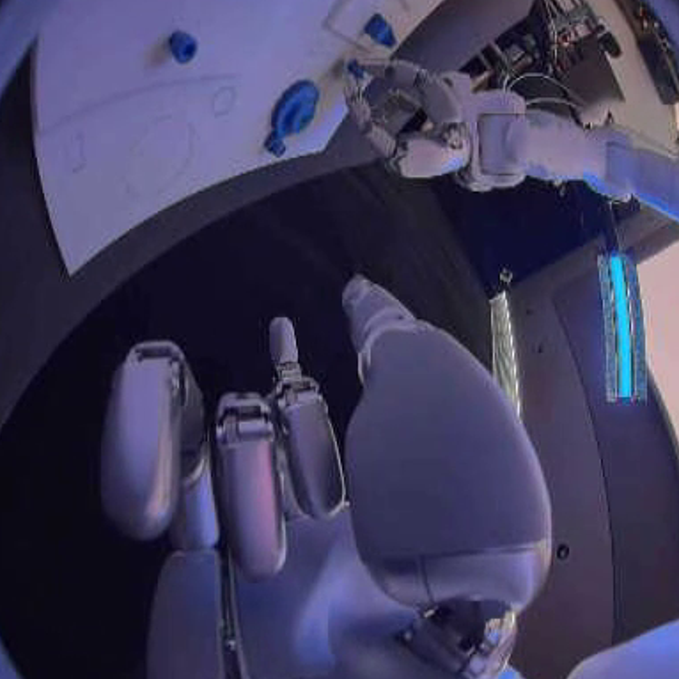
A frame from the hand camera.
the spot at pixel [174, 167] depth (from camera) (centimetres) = 16.2
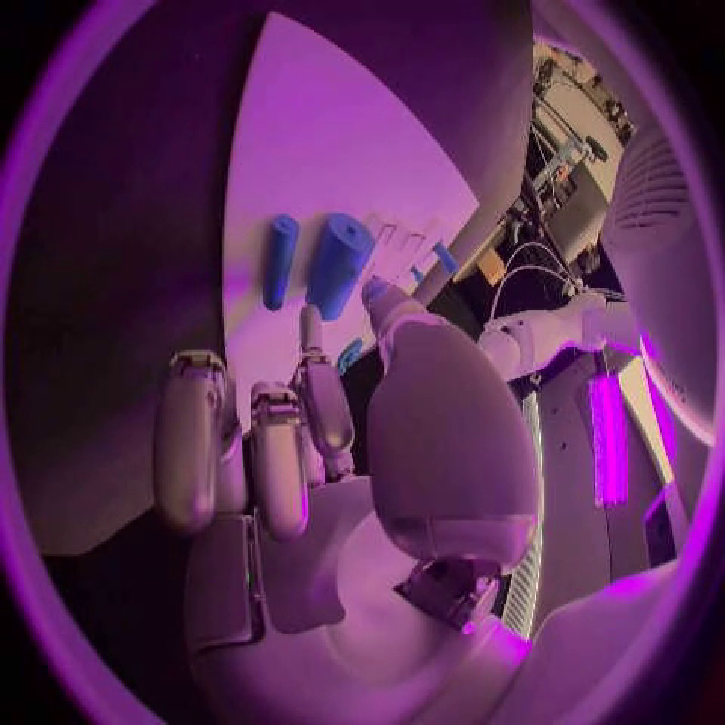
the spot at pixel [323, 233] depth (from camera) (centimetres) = 12.0
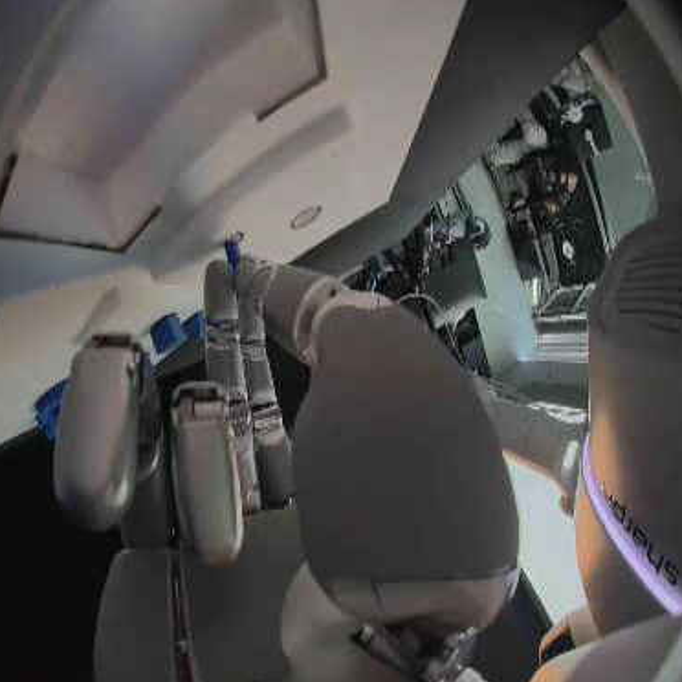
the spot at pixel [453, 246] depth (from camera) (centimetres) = 149.4
